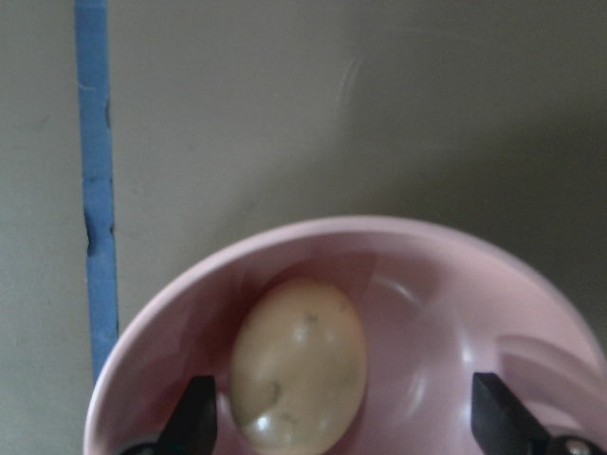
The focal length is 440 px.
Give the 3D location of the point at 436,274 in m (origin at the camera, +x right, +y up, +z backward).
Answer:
(0.038, -0.014, -0.129)

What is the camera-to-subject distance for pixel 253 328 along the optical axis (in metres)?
0.130

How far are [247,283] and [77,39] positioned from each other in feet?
0.309

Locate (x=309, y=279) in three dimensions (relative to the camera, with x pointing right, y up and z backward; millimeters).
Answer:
(1, -16, -137)

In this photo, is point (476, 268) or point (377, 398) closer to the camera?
point (476, 268)

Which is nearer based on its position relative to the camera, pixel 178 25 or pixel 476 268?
pixel 476 268

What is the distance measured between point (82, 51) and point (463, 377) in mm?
165

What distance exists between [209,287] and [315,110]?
6.7 centimetres

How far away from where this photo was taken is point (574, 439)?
103 mm

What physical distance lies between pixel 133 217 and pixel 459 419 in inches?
5.20

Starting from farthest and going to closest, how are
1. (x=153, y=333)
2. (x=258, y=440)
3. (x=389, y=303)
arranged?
(x=389, y=303) > (x=258, y=440) > (x=153, y=333)

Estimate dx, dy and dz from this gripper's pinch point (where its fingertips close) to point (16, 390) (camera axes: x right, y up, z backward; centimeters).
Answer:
(-12.2, -0.3, -0.4)

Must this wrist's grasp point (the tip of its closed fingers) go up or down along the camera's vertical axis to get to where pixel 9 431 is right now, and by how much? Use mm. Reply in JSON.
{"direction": "down", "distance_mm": 21}

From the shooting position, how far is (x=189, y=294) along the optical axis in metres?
0.106

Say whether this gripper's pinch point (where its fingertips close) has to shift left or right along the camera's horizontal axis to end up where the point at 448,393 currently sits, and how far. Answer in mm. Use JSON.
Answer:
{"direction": "right", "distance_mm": 37}

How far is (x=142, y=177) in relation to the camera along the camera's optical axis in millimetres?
147

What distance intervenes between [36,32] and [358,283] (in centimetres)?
13.0

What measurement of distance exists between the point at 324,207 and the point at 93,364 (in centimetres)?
10.4

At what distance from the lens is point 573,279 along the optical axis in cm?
15.9

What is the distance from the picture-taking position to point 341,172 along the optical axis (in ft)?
0.484

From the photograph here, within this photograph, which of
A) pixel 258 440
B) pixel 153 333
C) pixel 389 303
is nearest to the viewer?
pixel 153 333

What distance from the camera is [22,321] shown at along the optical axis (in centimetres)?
15.8

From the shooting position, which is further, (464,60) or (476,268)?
(464,60)

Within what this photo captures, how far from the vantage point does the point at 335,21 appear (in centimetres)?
13.8

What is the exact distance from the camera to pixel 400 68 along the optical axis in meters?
0.141

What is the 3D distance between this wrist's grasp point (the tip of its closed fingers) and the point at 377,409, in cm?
1.6

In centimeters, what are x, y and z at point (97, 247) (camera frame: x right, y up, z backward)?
(-7.3, -0.7, -15.2)
